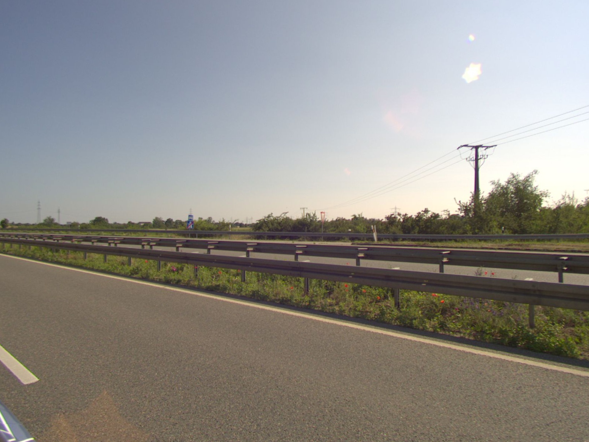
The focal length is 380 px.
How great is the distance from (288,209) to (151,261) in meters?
27.4

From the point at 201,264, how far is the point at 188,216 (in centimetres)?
3562

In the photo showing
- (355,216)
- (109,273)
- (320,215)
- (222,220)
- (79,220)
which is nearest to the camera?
(109,273)

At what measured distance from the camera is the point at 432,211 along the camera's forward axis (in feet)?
119

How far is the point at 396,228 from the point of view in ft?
103

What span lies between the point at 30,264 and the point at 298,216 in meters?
26.0

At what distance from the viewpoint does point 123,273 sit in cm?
1085

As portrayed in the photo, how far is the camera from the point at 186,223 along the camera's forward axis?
40.7 metres

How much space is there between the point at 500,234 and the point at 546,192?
19.6m

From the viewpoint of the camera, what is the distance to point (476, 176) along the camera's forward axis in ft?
165

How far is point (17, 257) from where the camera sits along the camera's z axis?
53.7ft

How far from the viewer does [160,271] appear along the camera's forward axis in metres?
11.0

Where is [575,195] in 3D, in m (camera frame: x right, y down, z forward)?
(25.82, -2.29, 34.70)

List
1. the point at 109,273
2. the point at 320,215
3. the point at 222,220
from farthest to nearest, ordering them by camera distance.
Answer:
the point at 222,220 > the point at 320,215 > the point at 109,273

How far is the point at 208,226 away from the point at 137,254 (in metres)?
30.9

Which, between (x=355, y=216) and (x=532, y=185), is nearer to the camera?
(x=355, y=216)

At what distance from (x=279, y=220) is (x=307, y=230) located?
363 cm

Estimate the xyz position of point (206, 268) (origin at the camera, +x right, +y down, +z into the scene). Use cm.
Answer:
(-253, 134, 1085)

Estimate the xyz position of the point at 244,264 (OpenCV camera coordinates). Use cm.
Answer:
(-112, 95, 843)

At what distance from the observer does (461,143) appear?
50431 mm

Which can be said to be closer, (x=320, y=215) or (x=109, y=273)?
(x=109, y=273)

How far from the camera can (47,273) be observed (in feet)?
36.3
